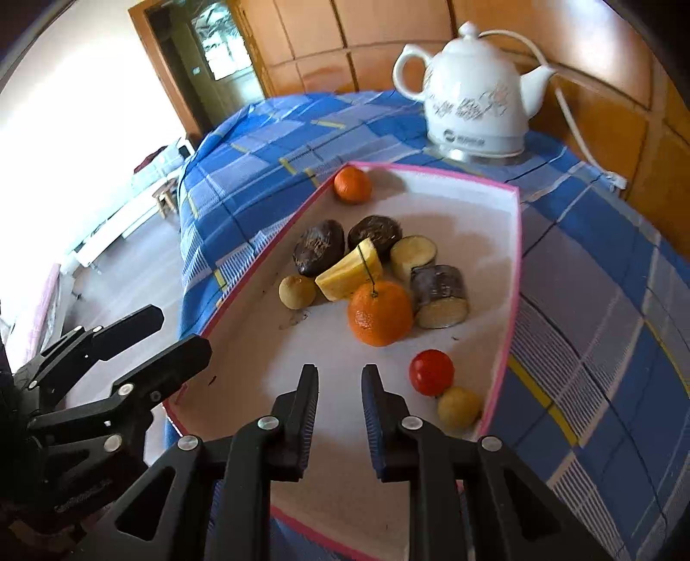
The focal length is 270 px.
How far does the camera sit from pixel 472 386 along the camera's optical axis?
0.139 metres

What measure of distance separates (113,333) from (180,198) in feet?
1.728

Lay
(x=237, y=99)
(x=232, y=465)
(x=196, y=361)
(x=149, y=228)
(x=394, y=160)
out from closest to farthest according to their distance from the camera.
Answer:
(x=232, y=465) → (x=196, y=361) → (x=394, y=160) → (x=149, y=228) → (x=237, y=99)

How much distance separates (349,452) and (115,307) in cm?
182.0

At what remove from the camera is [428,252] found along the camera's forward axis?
0.173 m

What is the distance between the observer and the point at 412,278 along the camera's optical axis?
0.547 feet

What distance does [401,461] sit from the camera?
0.209ft

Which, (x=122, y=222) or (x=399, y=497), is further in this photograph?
(x=122, y=222)

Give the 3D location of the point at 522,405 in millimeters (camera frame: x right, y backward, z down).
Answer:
(113, -126, 65)

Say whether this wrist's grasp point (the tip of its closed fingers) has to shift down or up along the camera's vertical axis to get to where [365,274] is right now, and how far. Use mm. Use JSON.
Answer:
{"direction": "up", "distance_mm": 54}

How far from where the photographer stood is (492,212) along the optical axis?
21.4cm

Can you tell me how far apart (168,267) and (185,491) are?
157.3 cm

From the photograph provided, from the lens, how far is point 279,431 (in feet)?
0.242

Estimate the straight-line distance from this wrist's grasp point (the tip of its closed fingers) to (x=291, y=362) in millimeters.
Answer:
60

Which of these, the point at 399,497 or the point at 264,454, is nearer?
the point at 264,454

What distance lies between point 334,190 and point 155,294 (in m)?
1.344

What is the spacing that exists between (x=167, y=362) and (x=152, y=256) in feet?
5.930

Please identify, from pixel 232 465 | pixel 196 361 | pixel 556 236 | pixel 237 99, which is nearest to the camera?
pixel 232 465

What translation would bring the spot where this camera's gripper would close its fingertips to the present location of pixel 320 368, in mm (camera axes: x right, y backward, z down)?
(-14, -42, 8)

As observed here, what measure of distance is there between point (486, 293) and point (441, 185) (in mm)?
127

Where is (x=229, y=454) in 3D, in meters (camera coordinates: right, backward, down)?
(-0.031, -0.061, 0.043)

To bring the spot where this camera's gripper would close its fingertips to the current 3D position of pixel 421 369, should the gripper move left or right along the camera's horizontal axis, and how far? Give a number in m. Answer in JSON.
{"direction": "right", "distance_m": 0.044}

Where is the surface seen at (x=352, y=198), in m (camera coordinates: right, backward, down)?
(0.013, -0.251, -0.103)

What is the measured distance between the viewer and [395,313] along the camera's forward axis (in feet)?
0.487

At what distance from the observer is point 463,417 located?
11.7 centimetres

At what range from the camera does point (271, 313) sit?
20.7cm

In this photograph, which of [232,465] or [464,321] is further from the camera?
[464,321]
